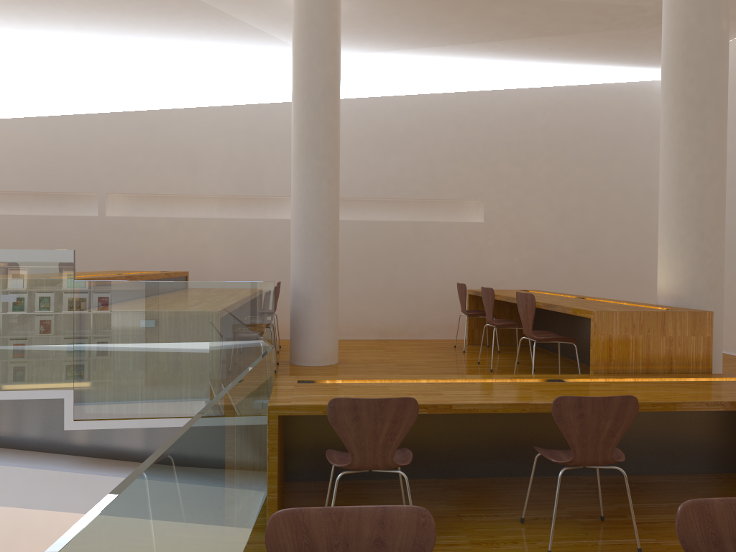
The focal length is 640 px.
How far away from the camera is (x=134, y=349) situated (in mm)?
3552

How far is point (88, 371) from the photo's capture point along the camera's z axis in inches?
138

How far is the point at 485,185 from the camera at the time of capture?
750 centimetres

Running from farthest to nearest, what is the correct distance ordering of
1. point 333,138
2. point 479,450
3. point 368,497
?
point 333,138 > point 479,450 > point 368,497

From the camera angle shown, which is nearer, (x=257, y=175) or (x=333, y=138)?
(x=333, y=138)

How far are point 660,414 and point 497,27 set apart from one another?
13.5 ft

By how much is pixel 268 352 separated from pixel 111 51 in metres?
5.28

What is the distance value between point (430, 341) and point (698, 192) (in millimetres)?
3543

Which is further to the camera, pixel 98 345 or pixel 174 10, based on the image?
pixel 174 10

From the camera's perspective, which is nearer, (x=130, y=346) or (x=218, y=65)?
(x=130, y=346)

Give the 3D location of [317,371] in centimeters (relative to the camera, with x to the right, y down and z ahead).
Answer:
(-41, 78, 517)

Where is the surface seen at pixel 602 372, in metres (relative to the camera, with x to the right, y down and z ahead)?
(1.42, 0.59, 3.86)

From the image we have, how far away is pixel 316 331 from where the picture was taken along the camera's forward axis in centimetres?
546

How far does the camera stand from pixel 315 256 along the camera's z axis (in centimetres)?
544

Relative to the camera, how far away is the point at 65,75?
283 inches

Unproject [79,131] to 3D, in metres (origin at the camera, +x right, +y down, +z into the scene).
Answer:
(-3.21, -1.60, 7.09)

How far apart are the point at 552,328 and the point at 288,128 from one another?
12.0ft

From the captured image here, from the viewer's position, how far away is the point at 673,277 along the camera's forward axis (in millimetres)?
4450

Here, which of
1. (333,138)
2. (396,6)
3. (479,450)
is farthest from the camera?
(396,6)

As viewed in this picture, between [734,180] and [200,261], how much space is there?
5715 mm

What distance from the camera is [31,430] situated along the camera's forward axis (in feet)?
12.1

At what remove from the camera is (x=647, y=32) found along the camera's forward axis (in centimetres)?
629

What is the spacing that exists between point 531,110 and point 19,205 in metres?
6.02
